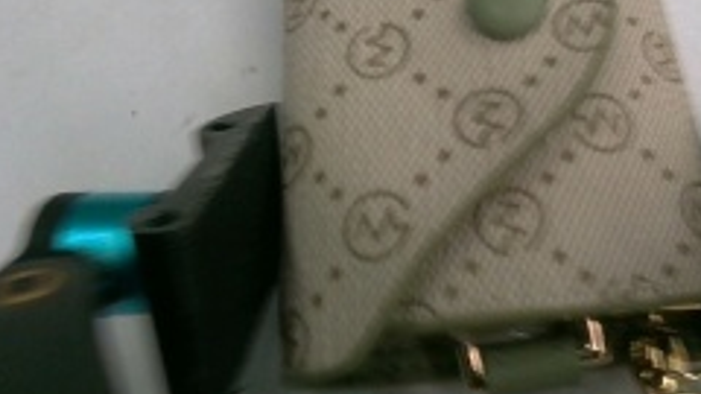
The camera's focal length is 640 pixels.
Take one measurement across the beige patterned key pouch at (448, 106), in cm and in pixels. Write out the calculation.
Actual size ≈ 5.4 cm
Opposite edges: (284, 106), (687, 106)
Apparent size = 687 − 284 = 403 px
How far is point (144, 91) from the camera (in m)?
0.110
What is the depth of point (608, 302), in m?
0.076
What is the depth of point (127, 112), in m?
0.108
